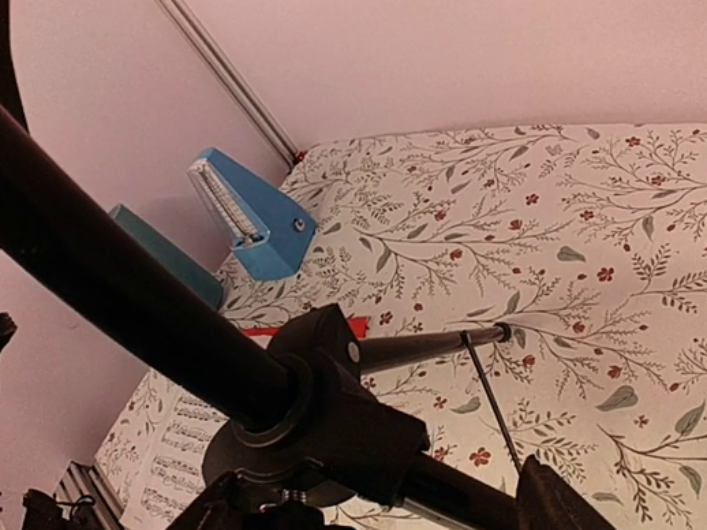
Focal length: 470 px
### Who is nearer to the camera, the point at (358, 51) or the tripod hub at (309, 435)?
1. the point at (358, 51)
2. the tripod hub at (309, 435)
2

